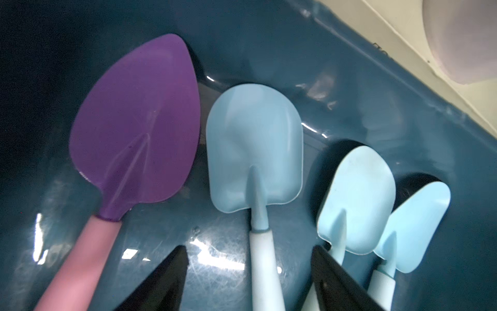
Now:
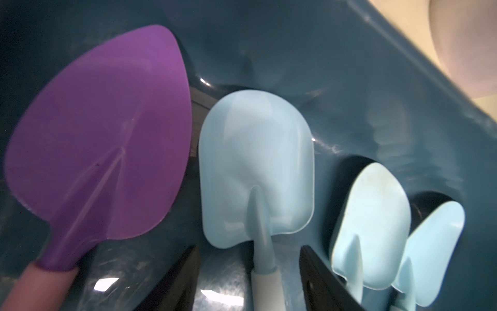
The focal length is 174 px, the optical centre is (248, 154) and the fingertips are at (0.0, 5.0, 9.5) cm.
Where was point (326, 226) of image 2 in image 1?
[316, 200]
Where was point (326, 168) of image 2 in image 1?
[317, 150]
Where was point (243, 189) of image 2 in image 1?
[242, 167]
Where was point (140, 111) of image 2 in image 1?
[160, 105]
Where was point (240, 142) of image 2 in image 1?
[240, 128]
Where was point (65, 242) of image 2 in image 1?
[113, 202]
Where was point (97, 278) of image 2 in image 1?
[135, 230]
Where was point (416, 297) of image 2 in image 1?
[397, 263]
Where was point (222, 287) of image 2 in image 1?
[226, 243]
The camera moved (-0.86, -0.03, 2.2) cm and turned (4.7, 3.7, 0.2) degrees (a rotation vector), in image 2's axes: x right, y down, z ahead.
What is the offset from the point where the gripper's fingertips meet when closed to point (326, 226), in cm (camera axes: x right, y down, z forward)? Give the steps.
Match in image 1: (316, 200)
Lens distortion: small
Without the rotation = (316, 200) rotated by (-4.7, -3.7, -0.2) degrees = (305, 214)
Parallax in x = 305 - 326 = -21 px
Pixels from centre = 305 - 248 = 57 px
Depth = (focal length * move right - pixels from centre * move ahead) / parallax = (174 * (-0.86) - 57 * 2.2) / (-21) = (-149.64 - 125.4) / (-21) = -275.04 / (-21) = 13.1 cm
Right of the camera ≈ 5.9 cm
Down from the camera ≈ 5.0 cm
From the fingertips = (right, down, depth) - fingertips = (5.9, 5.0, 13.1) - (0.0, 5.0, 9.5) = (5.9, 0.0, 3.6) cm
Is that point where the fingertips would close? no
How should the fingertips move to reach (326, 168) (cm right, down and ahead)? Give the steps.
Match in image 1: (317, 150)
Lens distortion: small
Without the rotation = (317, 150) rotated by (-4.7, -3.7, -0.2) degrees = (304, 164)
Parallax in x = 304 - 326 = -22 px
Pixels from centre = 304 - 248 = 56 px
Depth = (focal length * move right - pixels from centre * move ahead) / parallax = (174 * (-0.86) - 56 * 2.2) / (-22) = (-149.64 - 123.2) / (-22) = -272.84 / (-22) = 12.4 cm
Right of the camera = (x - centre x) * depth / focal length = (326 - 248) * 12.4 / 174 = 5.6 cm
Down from the camera = (y - centre y) * depth / focal length = (168 - 154) * 12.4 / 174 = 1.0 cm
From the fingertips = (right, down, depth) - fingertips = (5.6, 1.0, 12.4) - (0.0, 5.0, 9.5) = (5.6, -4.0, 2.9) cm
Is that point where the fingertips would close? no
